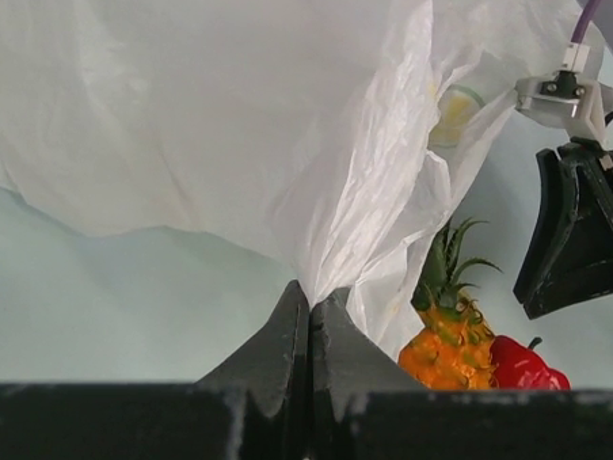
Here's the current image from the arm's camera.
point (x=349, y=377) camera distance:
8 centimetres
greater camera distance (point (x=503, y=277), point (x=132, y=272)):
point (x=503, y=277)
point (x=547, y=338) camera distance:
50 centimetres
larger camera distance point (x=480, y=301) or point (x=388, y=121):
point (x=480, y=301)
point (x=529, y=217) z distance from camera:
53 centimetres
point (x=529, y=217) / point (x=480, y=301) distance:
12 centimetres
